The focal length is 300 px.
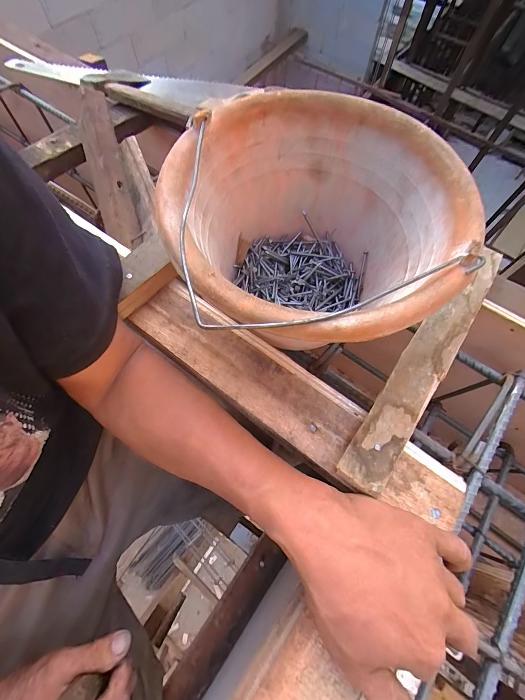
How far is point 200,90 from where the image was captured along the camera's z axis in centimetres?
45.9

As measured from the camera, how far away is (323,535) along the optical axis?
0.199 metres

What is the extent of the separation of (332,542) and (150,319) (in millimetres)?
253

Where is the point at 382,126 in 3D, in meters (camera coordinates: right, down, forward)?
(0.115, -0.216, 0.288)

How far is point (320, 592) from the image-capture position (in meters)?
0.190

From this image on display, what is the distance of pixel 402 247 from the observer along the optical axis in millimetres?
305

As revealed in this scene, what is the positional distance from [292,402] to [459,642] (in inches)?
7.55

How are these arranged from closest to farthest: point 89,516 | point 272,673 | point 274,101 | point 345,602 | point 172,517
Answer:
point 345,602
point 272,673
point 274,101
point 89,516
point 172,517

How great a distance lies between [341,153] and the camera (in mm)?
319

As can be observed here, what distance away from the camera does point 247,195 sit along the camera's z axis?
0.336 metres

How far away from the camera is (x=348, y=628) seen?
181 mm

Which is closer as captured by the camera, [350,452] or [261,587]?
[350,452]

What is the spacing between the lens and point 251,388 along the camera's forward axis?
284 millimetres

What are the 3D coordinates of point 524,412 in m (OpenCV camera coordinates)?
(0.408, 0.098, 0.464)

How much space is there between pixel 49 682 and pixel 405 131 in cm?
59.5

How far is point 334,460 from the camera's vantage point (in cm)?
26.0

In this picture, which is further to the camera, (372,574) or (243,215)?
(243,215)

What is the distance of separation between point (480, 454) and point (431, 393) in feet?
0.345

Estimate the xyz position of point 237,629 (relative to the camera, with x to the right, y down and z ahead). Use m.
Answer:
(-0.043, 0.474, 0.506)

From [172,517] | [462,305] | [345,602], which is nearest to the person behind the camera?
[345,602]

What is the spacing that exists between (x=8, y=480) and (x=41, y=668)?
0.675 feet

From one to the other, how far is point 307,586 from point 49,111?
790mm

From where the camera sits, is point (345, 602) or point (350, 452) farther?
point (350, 452)
